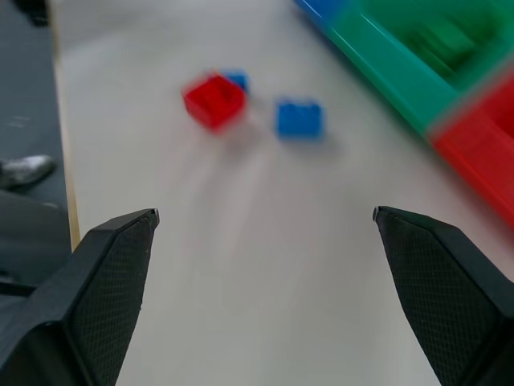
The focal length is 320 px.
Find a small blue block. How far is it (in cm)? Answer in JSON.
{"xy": [299, 121], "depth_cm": 21.9}
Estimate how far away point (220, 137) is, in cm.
23.2
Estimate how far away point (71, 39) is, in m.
0.306
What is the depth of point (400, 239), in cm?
8.8
